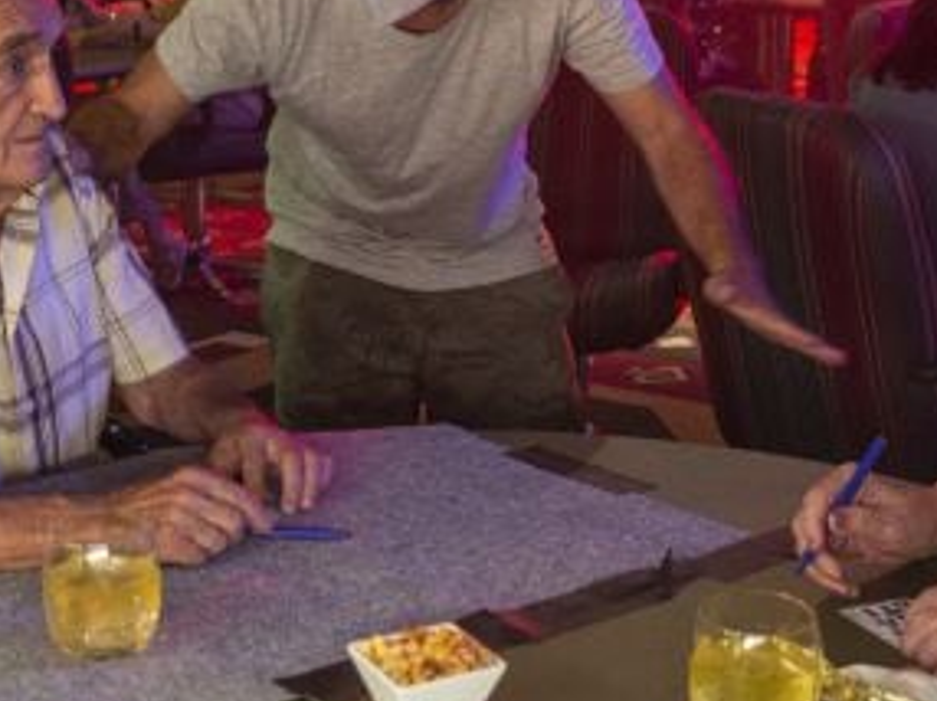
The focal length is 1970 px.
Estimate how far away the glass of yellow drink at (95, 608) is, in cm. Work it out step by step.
Edges: (42, 601), (163, 601)
Real size across the view ≈ 9.3 cm
Size in pixels = 163 - 42 = 121 px
Distance from the camera = focal length × real size / size in pixels = 1970 × 9.3 / 121 = 151.4 cm
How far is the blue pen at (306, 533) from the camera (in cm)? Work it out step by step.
Edges: (263, 531), (349, 534)
Real size across the view ≈ 7.9 cm
Size in pixels = √((349 - 263)² + (534 - 531)²) = 86 px
Distance from the camera = focal length × real size / size in pixels = 1970 × 7.9 / 86 = 181.0 cm
